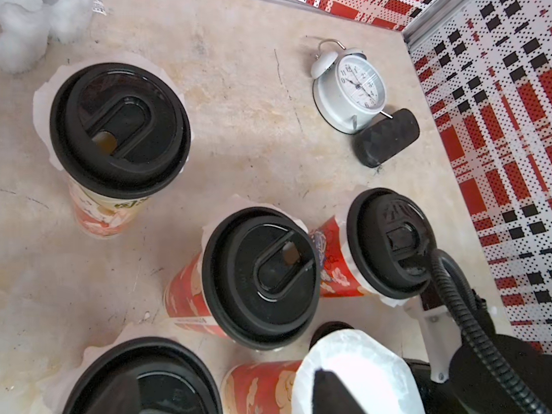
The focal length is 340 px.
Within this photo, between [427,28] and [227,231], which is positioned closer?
[227,231]

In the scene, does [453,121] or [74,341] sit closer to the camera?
[74,341]

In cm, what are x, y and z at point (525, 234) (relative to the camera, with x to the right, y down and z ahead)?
(45.2, 4.6, 71.5)

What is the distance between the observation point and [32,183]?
1.053ft

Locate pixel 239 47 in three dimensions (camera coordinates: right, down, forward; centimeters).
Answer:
(-6.1, -23.8, 53.5)

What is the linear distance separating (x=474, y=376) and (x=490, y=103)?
648 millimetres

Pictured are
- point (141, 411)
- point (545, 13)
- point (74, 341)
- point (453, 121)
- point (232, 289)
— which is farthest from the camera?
point (453, 121)

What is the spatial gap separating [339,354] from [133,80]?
221mm

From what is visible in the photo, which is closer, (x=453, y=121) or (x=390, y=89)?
(x=390, y=89)

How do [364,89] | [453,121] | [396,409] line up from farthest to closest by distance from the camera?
[453,121], [364,89], [396,409]

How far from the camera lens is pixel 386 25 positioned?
0.818m

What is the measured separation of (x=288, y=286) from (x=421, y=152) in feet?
1.810

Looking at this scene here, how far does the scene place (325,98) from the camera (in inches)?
22.46

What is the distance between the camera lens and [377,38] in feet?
2.465

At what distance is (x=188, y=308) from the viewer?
0.276 metres

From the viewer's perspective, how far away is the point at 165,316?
356 mm

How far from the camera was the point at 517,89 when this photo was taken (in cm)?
71.0

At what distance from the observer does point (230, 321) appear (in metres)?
0.215

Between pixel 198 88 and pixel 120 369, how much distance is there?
38.4 centimetres

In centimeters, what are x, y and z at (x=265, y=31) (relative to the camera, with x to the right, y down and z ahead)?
(-2.1, -28.1, 58.0)

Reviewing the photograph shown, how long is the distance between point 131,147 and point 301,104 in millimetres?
409

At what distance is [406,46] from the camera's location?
2.828ft

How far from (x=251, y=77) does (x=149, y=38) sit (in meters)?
0.160
